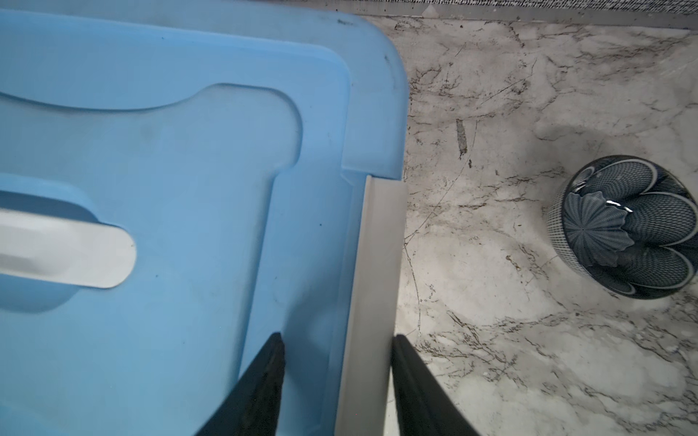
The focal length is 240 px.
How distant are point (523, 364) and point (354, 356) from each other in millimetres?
261

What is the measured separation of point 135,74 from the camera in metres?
0.115

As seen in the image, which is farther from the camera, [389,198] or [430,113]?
[430,113]

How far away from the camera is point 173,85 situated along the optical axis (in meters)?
0.114

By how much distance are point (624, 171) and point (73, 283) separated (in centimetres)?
39.7

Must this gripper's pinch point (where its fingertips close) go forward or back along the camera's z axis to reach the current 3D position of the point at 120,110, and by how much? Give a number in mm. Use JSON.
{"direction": "forward", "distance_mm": 19}

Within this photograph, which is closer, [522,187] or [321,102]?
[321,102]

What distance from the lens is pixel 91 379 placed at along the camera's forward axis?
3.83 inches

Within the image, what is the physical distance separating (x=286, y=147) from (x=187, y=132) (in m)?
0.046

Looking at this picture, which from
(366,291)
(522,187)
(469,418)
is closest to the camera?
(366,291)

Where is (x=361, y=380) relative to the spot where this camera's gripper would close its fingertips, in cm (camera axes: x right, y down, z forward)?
(0.9, 0.6, -0.8)

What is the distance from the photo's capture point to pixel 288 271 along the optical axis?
0.099 m

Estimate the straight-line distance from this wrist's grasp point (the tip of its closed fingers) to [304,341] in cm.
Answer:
1.2

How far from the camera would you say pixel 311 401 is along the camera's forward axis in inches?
3.57

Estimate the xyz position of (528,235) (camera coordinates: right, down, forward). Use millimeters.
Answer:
(207, 27, 266)

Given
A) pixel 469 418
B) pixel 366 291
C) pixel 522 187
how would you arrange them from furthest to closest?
pixel 522 187
pixel 469 418
pixel 366 291

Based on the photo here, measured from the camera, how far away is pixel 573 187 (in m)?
0.229

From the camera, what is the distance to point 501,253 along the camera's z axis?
10.42 inches

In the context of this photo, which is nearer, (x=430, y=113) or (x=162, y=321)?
(x=162, y=321)

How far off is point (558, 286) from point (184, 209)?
1.124 feet

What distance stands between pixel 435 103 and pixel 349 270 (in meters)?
0.268

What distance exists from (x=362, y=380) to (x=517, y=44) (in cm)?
38.8

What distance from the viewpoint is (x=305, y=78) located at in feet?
0.366

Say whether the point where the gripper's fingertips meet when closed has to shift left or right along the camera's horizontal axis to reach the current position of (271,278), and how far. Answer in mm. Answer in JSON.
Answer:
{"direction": "left", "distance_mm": 26}

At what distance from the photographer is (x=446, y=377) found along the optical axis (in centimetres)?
25.0

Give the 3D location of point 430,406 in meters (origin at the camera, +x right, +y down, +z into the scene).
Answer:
(0.023, 0.046, 0.061)

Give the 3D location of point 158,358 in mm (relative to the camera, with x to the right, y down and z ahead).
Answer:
(-71, 56, 97)
